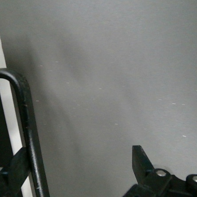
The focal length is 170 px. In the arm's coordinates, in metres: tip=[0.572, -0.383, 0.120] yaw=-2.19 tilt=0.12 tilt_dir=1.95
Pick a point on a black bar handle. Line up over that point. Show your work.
Black bar handle: pixel (28, 126)
Spot straight below the gripper: (92, 114)
Gap right in the picture ≈ -0.037 m
Gap up in the picture ≈ 0.044 m, ignoring height (the point only appears below the landing spot because of the viewpoint)
Picture right, in the arm's axes = (cos(yaw), sin(yaw)) = (cos(-2.19), sin(-2.19)) = (-0.580, -0.814)
Picture up, in the arm's axes = (-sin(yaw), cos(yaw)) = (0.814, -0.580)
Move = gap right · picture right + gap up · picture up = -0.037 · (-0.580, -0.814) + 0.044 · (0.814, -0.580) = (0.057, 0.005) m
Target = tip + move = (0.572, -0.383) + (0.057, 0.005) = (0.629, -0.378) m
Length of the move = √(0.057² + 0.005²) = 0.057 m
Already lined up (within 0.02 m)? 0.057 ≥ 0.02, so no
